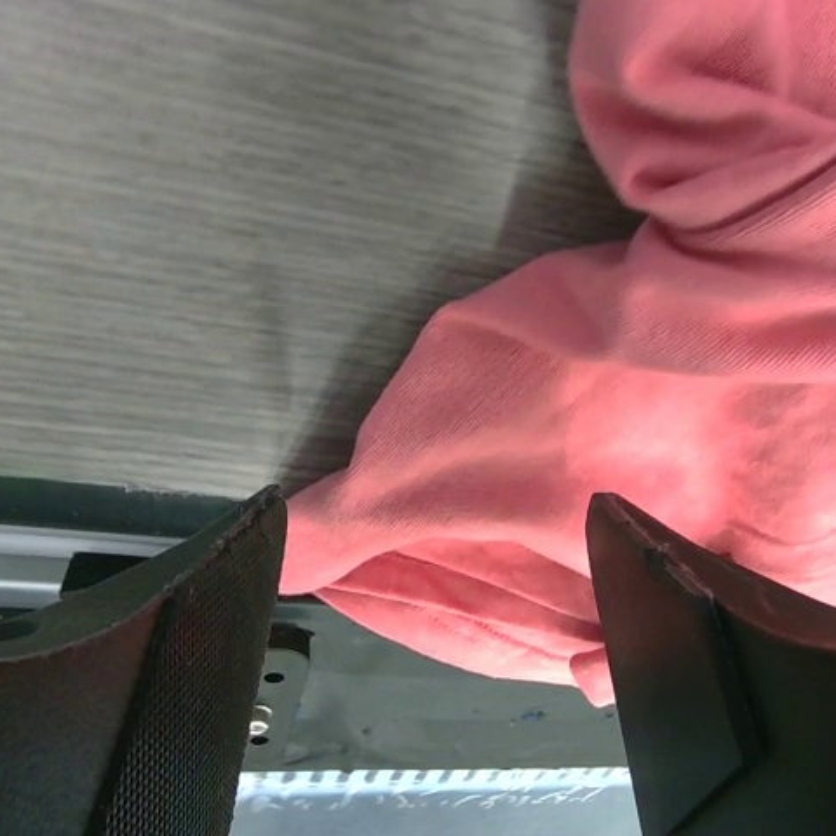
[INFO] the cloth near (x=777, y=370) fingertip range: 7.2 centimeters.
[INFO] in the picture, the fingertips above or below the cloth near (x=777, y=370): Below.
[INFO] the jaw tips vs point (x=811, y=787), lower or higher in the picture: Higher.
